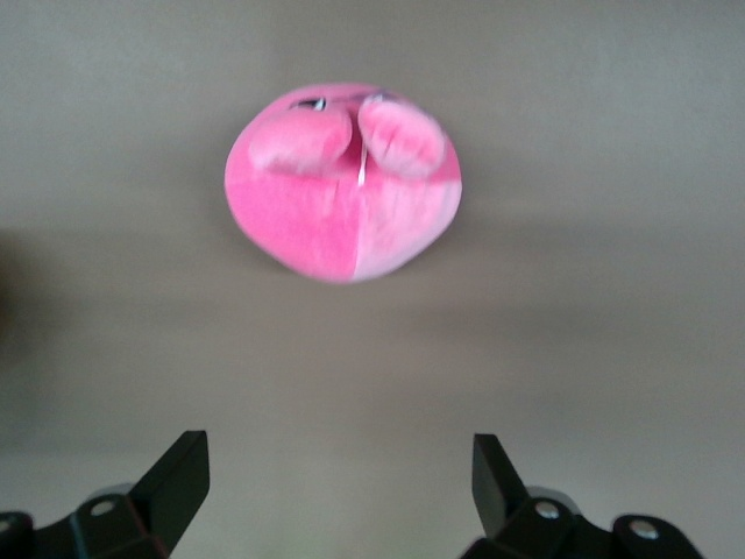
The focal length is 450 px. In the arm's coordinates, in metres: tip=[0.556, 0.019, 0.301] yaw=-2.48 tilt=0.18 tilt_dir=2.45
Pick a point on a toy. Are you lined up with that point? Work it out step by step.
Toy: pixel (342, 175)
Where the gripper would land: (348, 255)
Offset right in the image: about -0.001 m
Offset up in the image: about 0.087 m
Image right, in the arm's axes = (cos(yaw), sin(yaw)) = (cos(-2.48), sin(-2.48)) = (-0.789, -0.614)
Image up, in the arm's axes = (-sin(yaw), cos(yaw)) = (0.614, -0.789)
Move = offset right * image right + offset up * image up = -0.001 * (-0.789, -0.614) + 0.087 * (0.614, -0.789) = (0.054, -0.068) m
New position = tip + move = (0.556, 0.019) + (0.054, -0.068) = (0.610, -0.049) m
Length of the move = sqrt(0.054^2 + (-0.068)^2) = 0.087 m
Lined up (within 0.02 m)? 0.087 >= 0.02, so no
